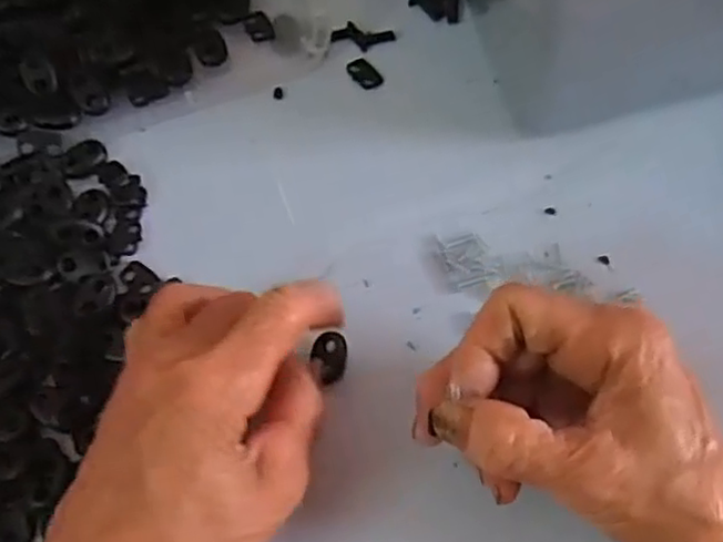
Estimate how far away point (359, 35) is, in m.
0.37
